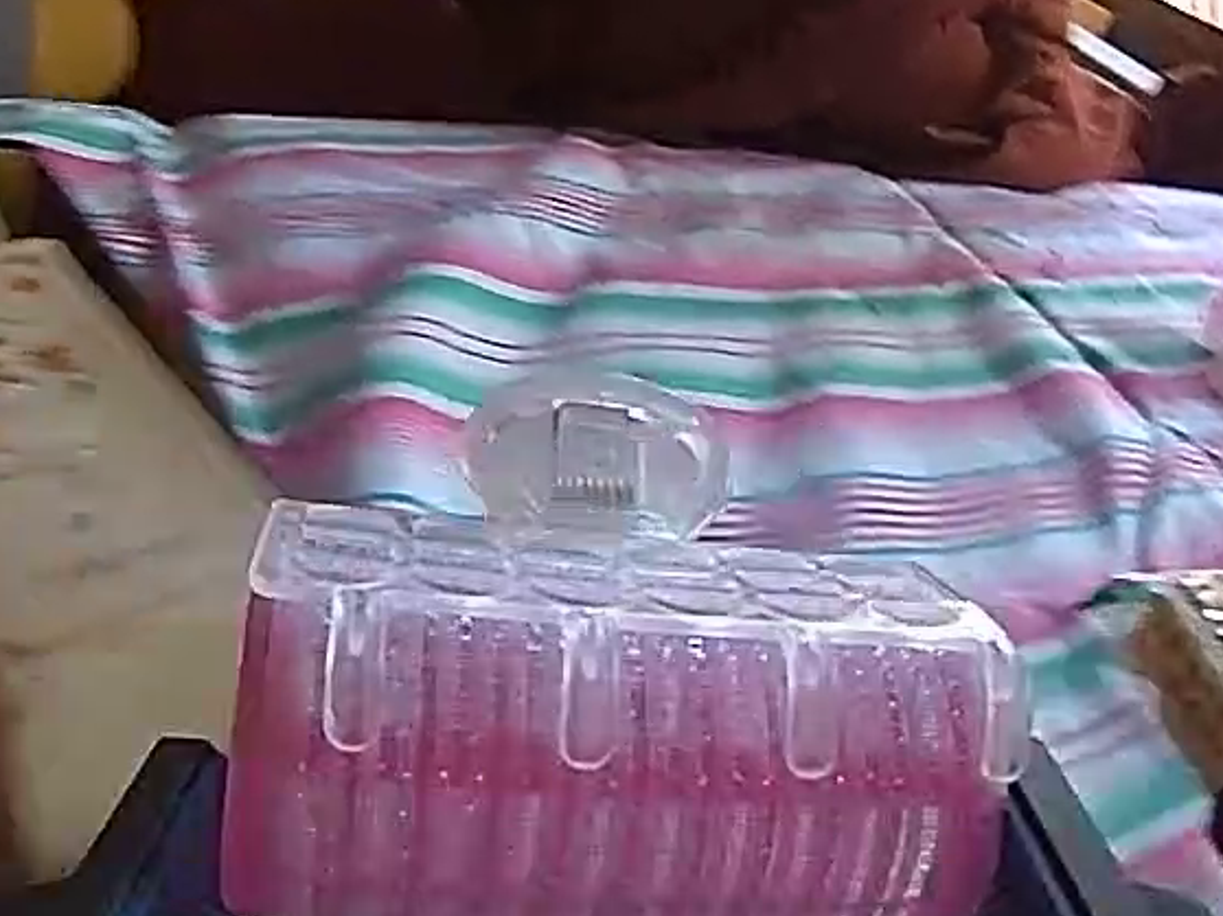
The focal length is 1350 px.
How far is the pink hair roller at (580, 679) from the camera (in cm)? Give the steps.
Real span ≈ 6.5 cm
Edge pixels: (243, 638), (1026, 734)
Span in the image = sqrt((1026 - 243)^2 + (734 - 638)^2) = 789 px
Depth = focal length * real span / span in the image = 1350 * 6.5 / 789 = 11.1 cm
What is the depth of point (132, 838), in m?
0.10
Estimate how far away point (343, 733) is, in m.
0.10
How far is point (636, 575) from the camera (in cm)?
11.6
